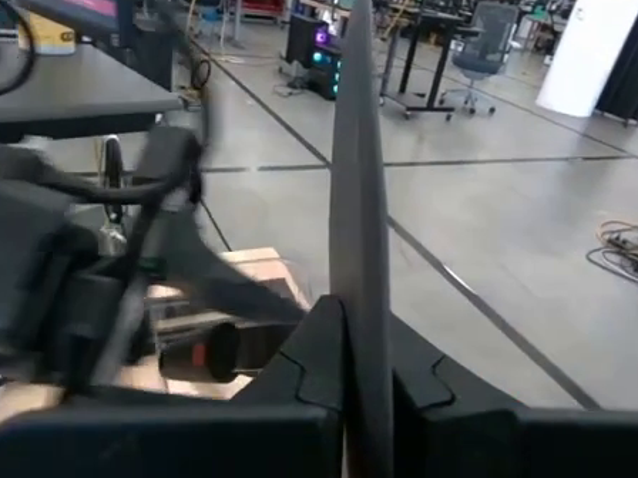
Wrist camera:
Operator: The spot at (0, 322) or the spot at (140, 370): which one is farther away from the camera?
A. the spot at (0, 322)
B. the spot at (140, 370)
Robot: B
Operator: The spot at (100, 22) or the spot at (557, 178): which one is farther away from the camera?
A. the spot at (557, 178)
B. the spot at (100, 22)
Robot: A
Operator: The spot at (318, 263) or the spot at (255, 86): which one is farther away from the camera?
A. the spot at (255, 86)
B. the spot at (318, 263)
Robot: A
